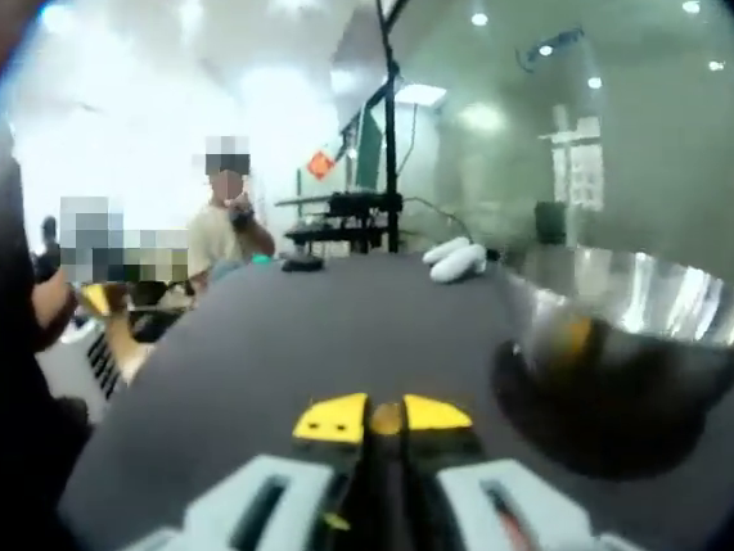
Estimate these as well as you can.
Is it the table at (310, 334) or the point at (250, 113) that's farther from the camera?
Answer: point at (250, 113)
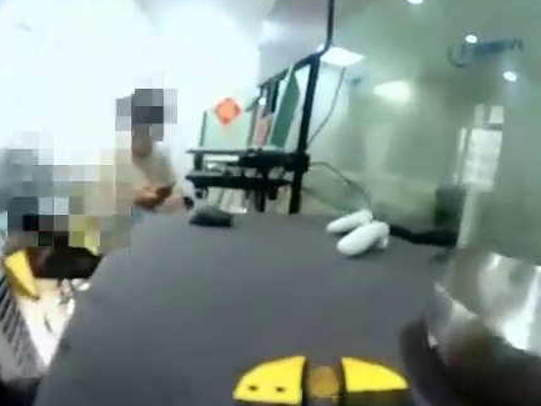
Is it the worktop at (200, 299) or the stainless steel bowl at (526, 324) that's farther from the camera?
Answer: worktop
